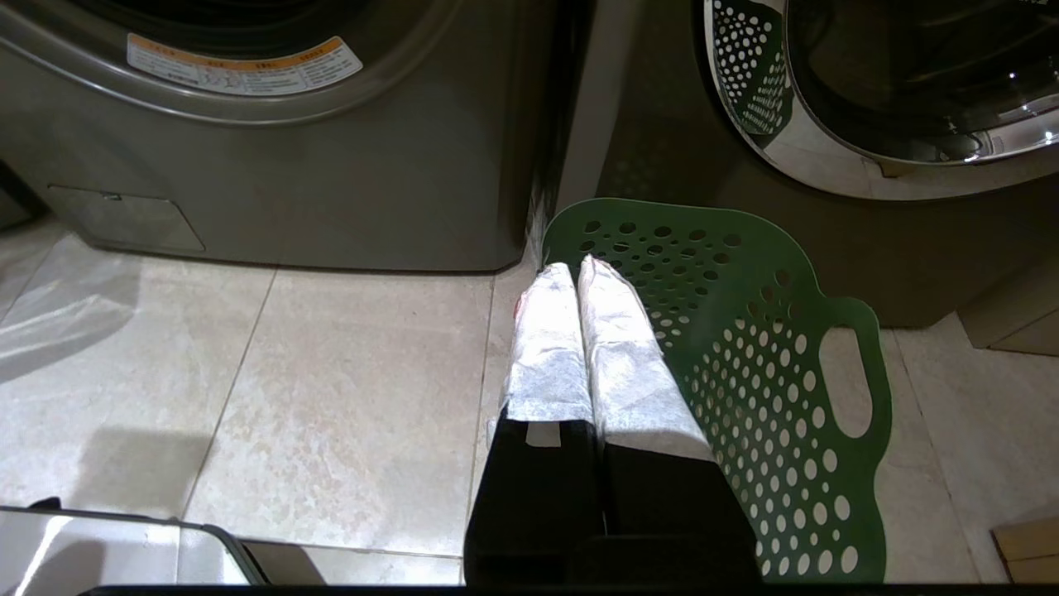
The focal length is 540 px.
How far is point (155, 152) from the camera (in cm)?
61.7
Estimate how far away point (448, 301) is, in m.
0.818
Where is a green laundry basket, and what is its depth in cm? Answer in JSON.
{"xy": [718, 270], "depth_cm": 61.8}
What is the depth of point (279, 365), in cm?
73.2
